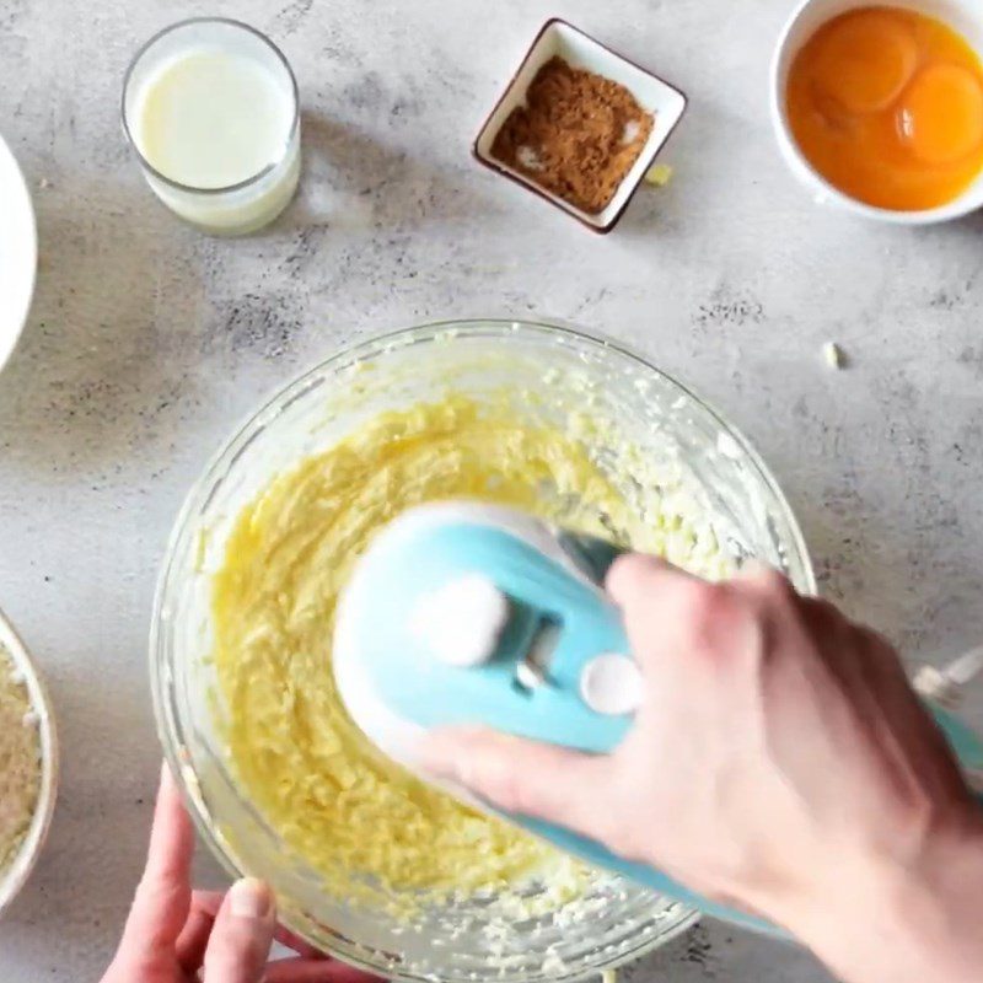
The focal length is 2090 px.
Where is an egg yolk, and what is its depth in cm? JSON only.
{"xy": [865, 62], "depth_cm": 88.7}
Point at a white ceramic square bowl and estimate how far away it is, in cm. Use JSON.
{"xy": [610, 69], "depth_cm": 88.8}
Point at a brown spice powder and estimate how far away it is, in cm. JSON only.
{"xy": [574, 134], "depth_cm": 88.9}
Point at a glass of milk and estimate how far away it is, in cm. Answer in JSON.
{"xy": [214, 123], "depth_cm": 88.8}
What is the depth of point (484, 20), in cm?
90.3
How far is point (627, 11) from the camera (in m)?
0.90
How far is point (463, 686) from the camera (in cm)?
74.9
